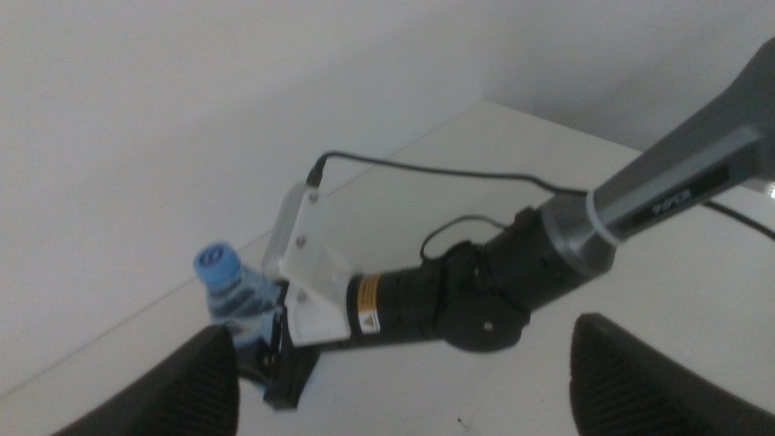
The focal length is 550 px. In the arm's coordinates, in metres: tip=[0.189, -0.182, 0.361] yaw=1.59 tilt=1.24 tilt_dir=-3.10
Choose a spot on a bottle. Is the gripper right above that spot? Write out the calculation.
Bottle: pixel (236, 297)
Spot straight below the gripper: below the picture
Error right in the picture ≈ -0.138 m
Error up in the picture ≈ 0.214 m
Picture right, in the arm's axes = (cos(yaw), sin(yaw)) = (cos(1.59), sin(1.59)) = (-0.019, 1.000)
Picture up, in the arm's axes = (-sin(yaw), cos(yaw)) = (-1.000, -0.019)
Move = error right × picture right + error up × picture up = -0.138 × (-0.019, 1.000) + 0.214 × (-1.000, -0.019) = (-0.211, -0.142) m
Goal = tip + move = (0.189, -0.182) + (-0.211, -0.142) = (-0.022, -0.324) m
Distance to move = √((-0.211)² + (-0.142)²) = 0.254 m
Lined up (within 0.02 m)? 0.254 ≥ 0.02, so no
